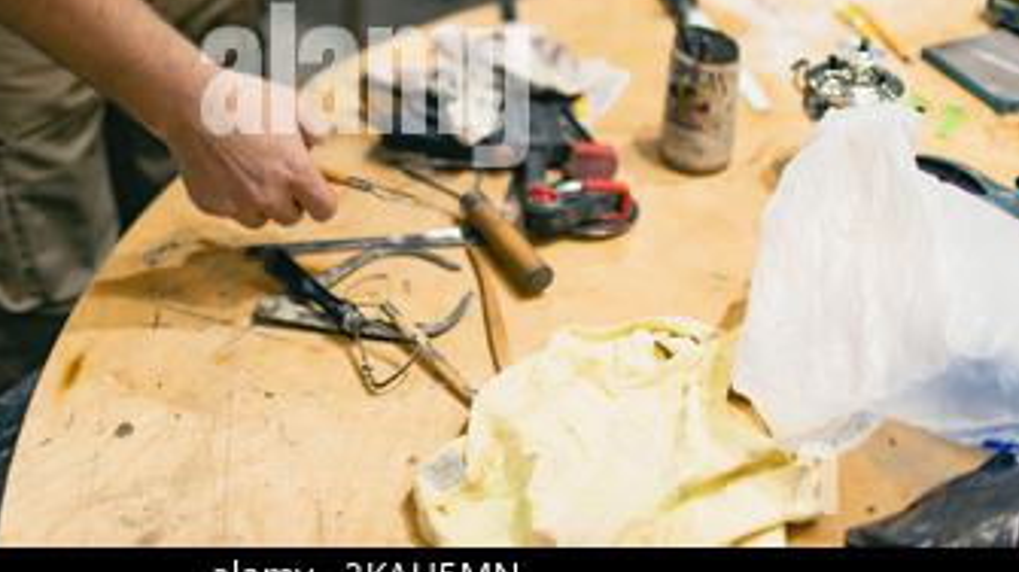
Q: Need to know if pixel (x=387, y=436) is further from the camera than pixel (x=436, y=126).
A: Nope
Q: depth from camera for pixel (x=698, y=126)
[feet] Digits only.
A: 5.6
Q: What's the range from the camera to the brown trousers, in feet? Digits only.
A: 6.0
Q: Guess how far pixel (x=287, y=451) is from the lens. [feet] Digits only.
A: 4.8
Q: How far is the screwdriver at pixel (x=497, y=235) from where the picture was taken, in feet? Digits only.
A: 5.3
